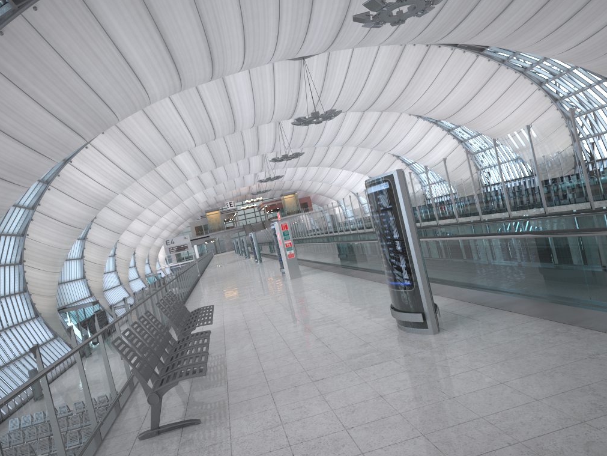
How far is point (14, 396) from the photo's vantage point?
10.7ft

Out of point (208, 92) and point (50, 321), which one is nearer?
point (208, 92)

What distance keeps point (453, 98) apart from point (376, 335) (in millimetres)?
45812

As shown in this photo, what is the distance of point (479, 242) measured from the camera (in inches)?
266

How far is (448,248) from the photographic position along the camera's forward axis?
7.69 metres

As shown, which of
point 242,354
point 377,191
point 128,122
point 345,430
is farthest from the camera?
point 128,122

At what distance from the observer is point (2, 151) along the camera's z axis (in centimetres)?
2508

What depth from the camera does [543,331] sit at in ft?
16.8

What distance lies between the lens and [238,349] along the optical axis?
24.8ft

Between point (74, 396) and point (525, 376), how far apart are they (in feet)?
12.4

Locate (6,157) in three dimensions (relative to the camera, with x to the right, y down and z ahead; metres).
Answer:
(-14.23, -3.37, 25.55)

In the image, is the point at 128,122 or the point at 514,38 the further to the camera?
the point at 128,122

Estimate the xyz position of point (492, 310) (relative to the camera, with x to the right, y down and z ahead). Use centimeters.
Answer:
(228, 100, 644)

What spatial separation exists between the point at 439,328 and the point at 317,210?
18519mm

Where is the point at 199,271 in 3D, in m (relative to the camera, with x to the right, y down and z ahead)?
(-6.24, 2.62, 31.79)

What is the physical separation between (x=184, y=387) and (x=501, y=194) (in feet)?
19.4

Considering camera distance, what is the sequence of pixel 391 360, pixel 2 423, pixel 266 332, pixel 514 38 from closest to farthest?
1. pixel 2 423
2. pixel 391 360
3. pixel 266 332
4. pixel 514 38

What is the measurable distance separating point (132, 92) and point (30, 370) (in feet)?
86.5

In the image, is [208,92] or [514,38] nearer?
[514,38]

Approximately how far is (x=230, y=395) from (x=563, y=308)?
3.39 m

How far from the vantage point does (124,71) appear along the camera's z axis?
25926 millimetres

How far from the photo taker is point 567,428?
10.2 ft

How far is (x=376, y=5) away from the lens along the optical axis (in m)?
20.7
